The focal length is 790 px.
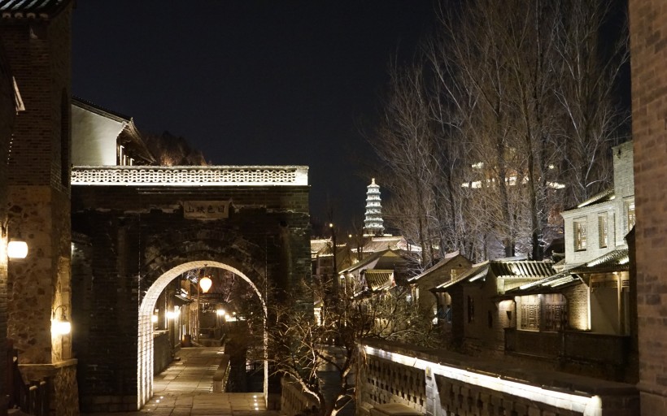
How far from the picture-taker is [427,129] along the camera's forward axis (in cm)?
3872

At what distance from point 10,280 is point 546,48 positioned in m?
23.3

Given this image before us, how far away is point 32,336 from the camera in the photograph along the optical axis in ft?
56.0

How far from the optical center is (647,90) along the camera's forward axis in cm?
587

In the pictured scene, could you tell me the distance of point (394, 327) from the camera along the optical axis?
78.2ft

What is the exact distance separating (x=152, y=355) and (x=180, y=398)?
5.70 ft

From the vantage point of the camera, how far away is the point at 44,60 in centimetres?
1780

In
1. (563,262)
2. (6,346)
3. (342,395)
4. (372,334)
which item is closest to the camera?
(6,346)

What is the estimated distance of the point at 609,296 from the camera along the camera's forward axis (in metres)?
27.3

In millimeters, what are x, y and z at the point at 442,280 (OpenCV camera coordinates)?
(5903, 3958, 42812)

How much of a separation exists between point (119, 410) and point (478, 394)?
1843 centimetres

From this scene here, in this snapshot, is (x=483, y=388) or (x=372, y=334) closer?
(x=483, y=388)

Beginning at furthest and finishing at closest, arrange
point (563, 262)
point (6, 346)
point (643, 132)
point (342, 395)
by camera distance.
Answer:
point (563, 262), point (342, 395), point (6, 346), point (643, 132)

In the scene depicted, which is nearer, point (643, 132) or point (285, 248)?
point (643, 132)

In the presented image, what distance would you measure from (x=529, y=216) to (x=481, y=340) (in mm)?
6684

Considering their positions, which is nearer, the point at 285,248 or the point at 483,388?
the point at 483,388

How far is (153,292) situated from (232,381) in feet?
39.0

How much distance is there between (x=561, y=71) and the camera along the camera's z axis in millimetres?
32344

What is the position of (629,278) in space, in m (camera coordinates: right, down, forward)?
(9.13, 2.17, 24.31)

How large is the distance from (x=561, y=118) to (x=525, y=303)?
8009 millimetres

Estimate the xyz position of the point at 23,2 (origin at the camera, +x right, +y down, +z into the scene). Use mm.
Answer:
(-6926, -4602, 17578)

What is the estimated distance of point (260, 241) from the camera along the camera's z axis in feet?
78.0

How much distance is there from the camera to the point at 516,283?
35.1 metres
